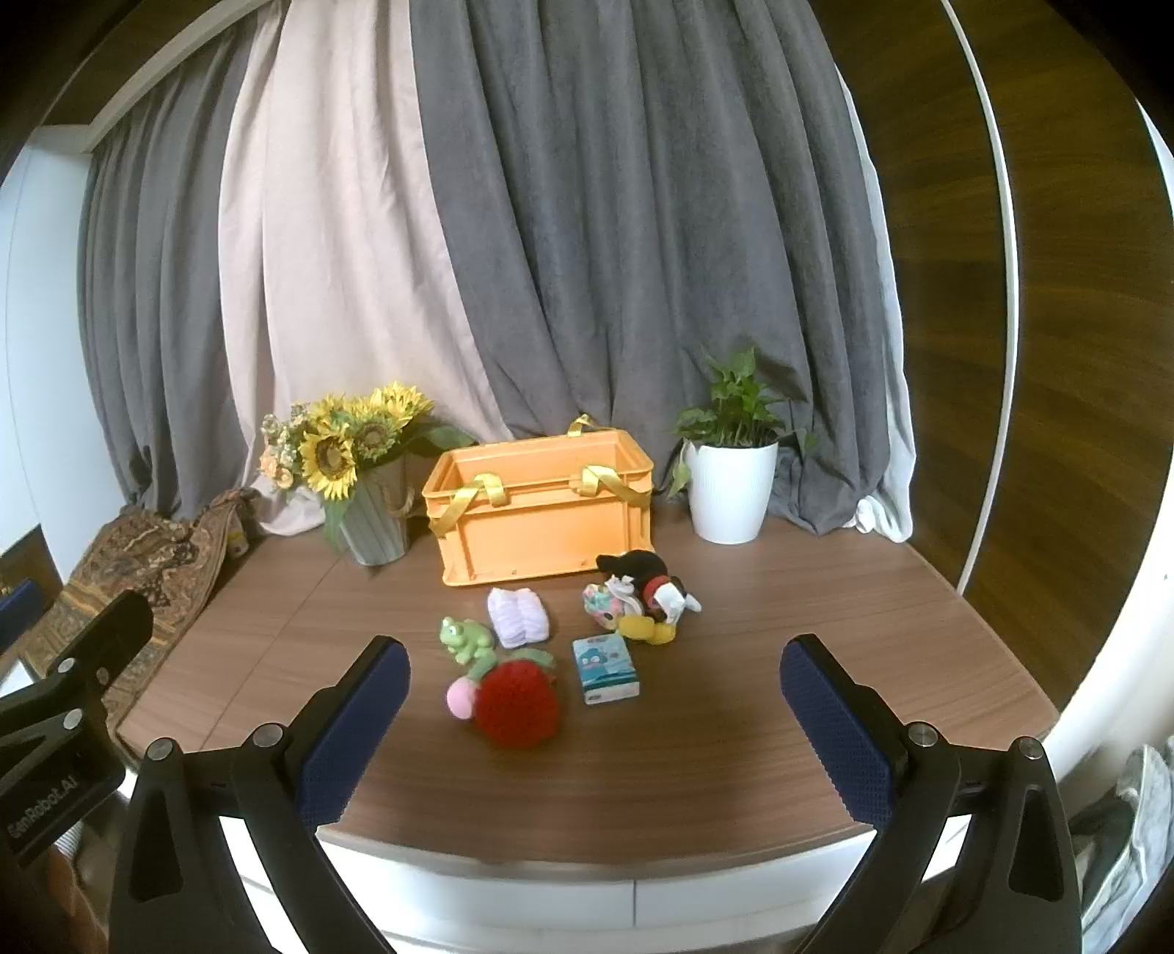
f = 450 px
Which side of the white potted plant located at 734,470, right or left in the camera view, faces away from the small green frog located at 463,639?

right

Starting at the red knitted strawberry located at 514,701 in the picture, which horizontal direction leads toward the white potted plant located at 734,470, left or right?

right

If the small green frog located at 463,639 and the black-and-red mouse plush located at 654,588 traded places, would the black-and-red mouse plush located at 654,588 end up to the left or right of the small green frog located at 463,639?

left

Reading the image line by line, starting at the top like a page of text, which of the blue tissue pack located at 606,668 or the white potted plant located at 734,470 comes earlier?

the white potted plant

